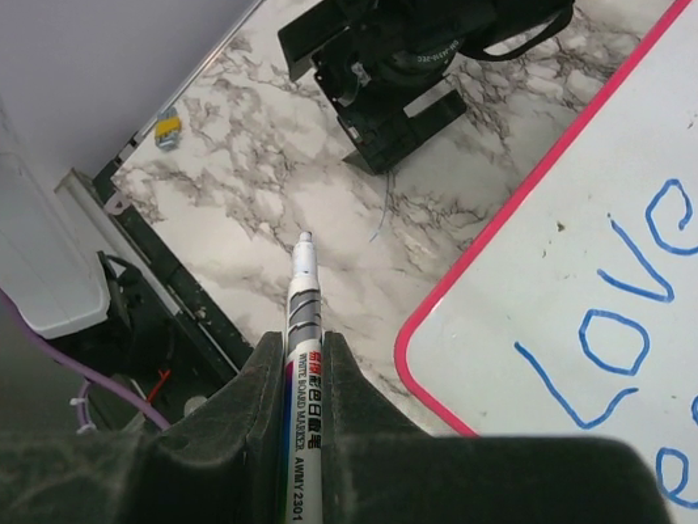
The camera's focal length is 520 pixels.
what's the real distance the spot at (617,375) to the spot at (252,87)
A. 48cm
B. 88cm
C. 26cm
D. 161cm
A.
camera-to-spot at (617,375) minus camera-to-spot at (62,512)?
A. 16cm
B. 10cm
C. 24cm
C.
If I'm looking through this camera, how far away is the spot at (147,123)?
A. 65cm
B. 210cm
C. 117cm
A.
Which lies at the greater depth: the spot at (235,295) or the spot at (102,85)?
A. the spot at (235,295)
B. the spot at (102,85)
B.
